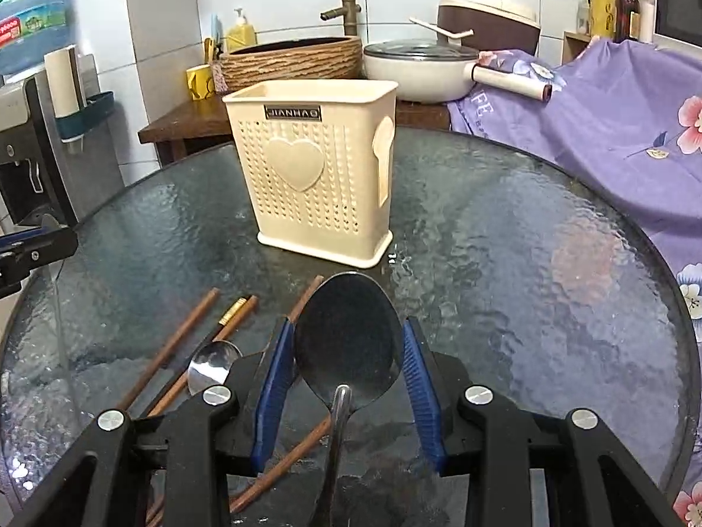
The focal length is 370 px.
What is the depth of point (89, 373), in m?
0.24
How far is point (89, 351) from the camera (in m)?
0.26
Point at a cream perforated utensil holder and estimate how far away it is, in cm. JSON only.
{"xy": [314, 142], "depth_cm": 28.3}
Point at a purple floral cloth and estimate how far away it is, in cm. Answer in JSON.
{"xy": [623, 99], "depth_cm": 63.2}
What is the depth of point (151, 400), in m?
0.22
